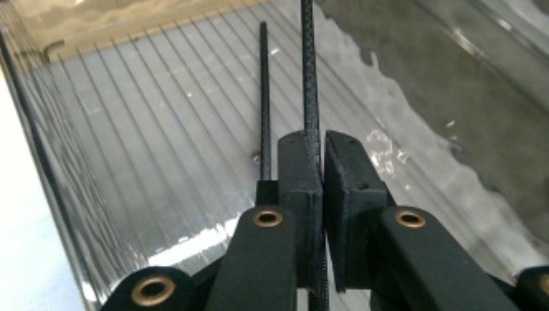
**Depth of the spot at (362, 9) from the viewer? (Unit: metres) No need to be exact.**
Around 0.18 metres

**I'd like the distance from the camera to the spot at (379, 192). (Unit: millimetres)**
Around 77 millimetres

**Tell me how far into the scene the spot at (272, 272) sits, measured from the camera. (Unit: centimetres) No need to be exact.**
Around 6 centimetres

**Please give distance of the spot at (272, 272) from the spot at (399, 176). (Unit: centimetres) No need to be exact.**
Around 15 centimetres

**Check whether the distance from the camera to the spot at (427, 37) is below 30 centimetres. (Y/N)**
Y

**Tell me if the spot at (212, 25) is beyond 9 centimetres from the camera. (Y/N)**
Y

